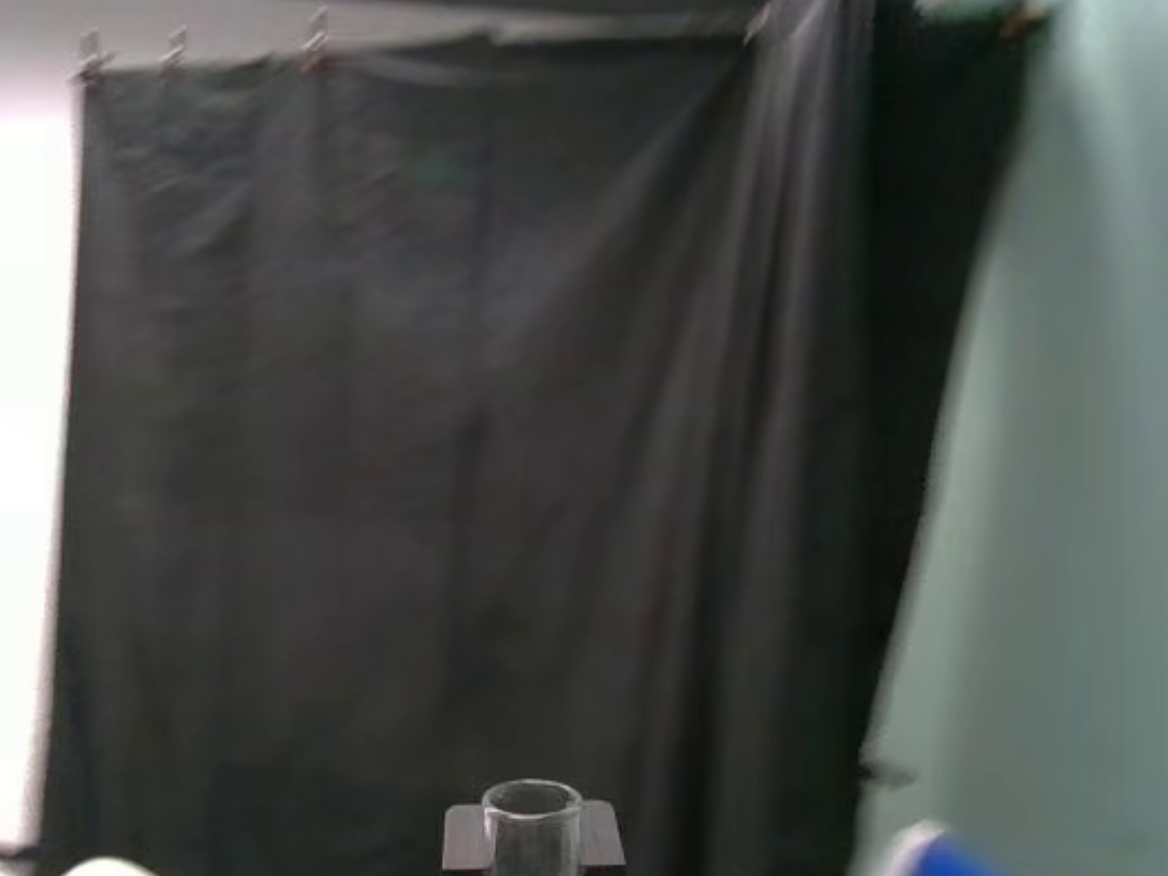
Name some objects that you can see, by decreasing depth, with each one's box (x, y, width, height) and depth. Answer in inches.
- metal clip: [77, 31, 36, 53], 55.5 in
- metal clip: [159, 29, 29, 46], 54.3 in
- metal clip: [301, 7, 29, 64], 52.3 in

